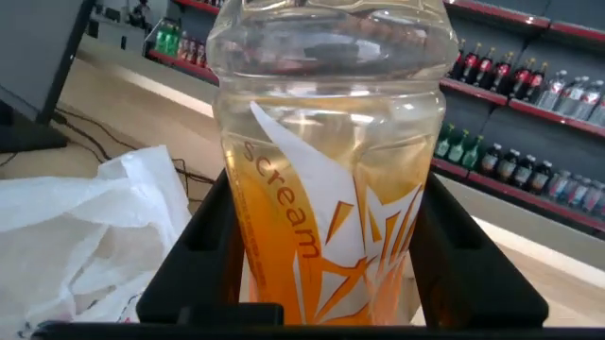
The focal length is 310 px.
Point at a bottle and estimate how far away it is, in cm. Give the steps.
Location: (471, 155)
Opposite edges: (466, 167), (479, 135)
Size in pixels = sqrt((479 - 466)^2 + (167 - 135)^2) = 35 px
Actual size: about 19.2 cm
Depth = focal length * actual size / size in pixels = 310 * 19.2 / 35 = 170.1 cm
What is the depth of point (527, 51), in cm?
169.0
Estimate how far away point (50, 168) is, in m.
0.470
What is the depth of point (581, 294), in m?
0.379
